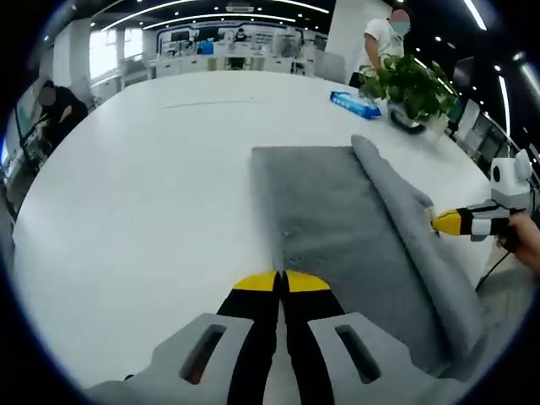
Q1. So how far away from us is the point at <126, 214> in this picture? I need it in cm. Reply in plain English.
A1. Looking through the camera, the point at <126, 214> is about 14.6 cm away.

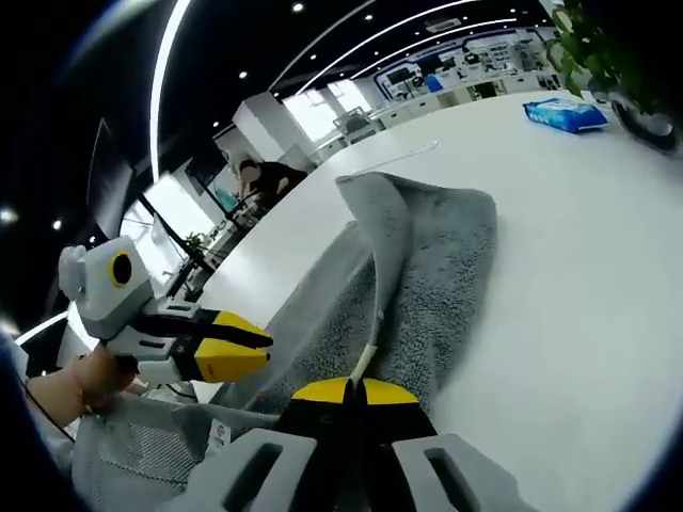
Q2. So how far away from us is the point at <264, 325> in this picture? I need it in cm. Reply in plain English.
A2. Looking through the camera, the point at <264, 325> is about 25.4 cm away.

